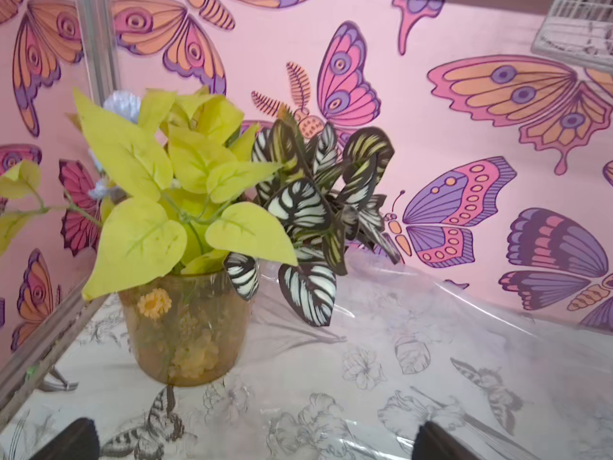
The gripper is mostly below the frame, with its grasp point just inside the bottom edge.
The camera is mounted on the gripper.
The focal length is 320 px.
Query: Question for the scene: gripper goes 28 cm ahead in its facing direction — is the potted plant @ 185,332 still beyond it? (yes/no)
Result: no
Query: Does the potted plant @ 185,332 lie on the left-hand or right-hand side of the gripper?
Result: My answer: left.
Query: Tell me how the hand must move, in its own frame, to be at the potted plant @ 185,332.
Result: Shift 7.2 cm left, 11.9 cm down and 18.9 cm forward.
